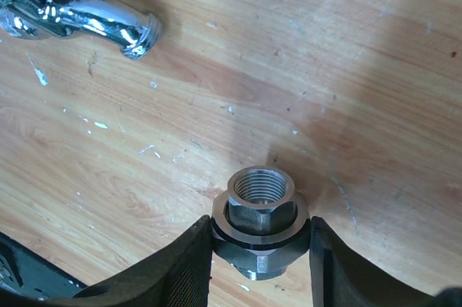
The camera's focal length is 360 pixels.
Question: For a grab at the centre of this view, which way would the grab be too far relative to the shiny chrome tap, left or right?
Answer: right

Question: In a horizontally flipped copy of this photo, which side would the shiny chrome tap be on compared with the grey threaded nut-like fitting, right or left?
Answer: right

